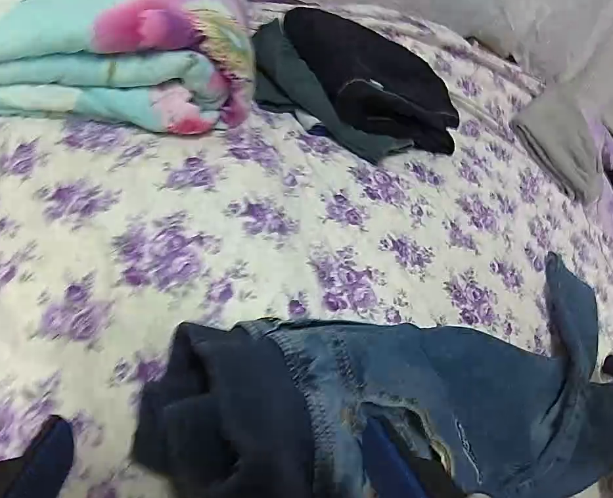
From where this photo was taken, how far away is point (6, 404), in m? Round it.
0.17

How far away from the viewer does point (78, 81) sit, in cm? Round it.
31

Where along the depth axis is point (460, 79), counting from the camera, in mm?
699

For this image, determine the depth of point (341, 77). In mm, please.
454

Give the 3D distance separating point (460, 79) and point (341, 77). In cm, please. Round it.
38

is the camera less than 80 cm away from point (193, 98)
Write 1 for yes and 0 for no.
1

